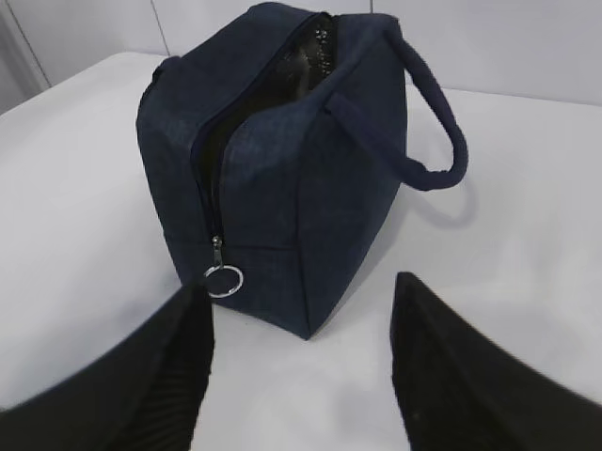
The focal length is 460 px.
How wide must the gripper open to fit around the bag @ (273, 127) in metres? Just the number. 0.239
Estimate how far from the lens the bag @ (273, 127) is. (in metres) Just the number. 0.261
